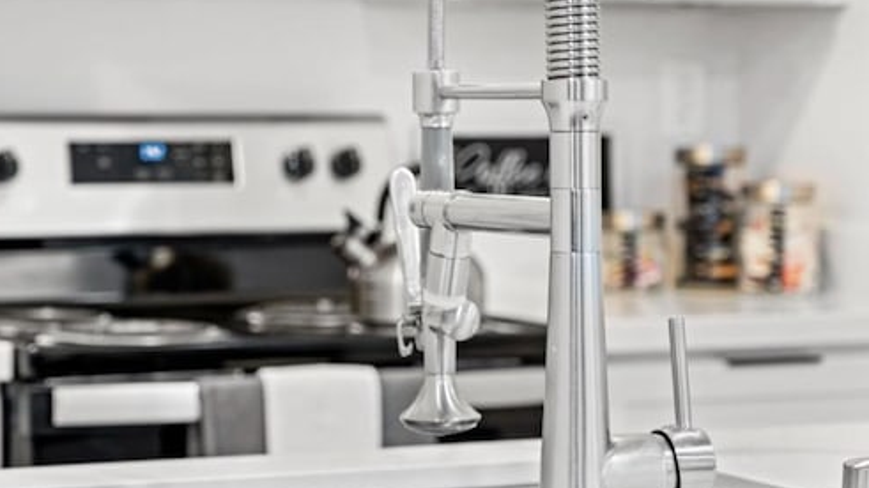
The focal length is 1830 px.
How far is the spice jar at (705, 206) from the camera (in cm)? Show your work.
Edge pixels: (710, 143), (706, 285)
Actual size ≈ 25.1 cm
Size in the image = √((710 − 706)² + (285 − 143)²) = 142 px
Distance = focal length × actual size / size in the image = 1830 × 25.1 / 142 = 323.5 cm
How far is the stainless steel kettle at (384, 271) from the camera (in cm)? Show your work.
Edge pixels: (343, 259), (478, 260)
Actual size ≈ 19.4 cm
Size in the image = √((478 − 343)² + (260 − 259)²) = 135 px
Distance = focal length × actual size / size in the image = 1830 × 19.4 / 135 = 263.0 cm
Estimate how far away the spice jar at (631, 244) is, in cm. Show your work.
Edge pixels: (635, 208), (635, 290)
Actual size ≈ 14.2 cm
Size in the image = 290 − 208 = 82 px
Distance = focal length × actual size / size in the image = 1830 × 14.2 / 82 = 316.9 cm
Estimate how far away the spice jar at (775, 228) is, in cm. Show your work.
Edge pixels: (780, 178), (780, 292)
Actual size ≈ 19.6 cm
Size in the image = 292 − 178 = 114 px
Distance = focal length × actual size / size in the image = 1830 × 19.6 / 114 = 314.6 cm
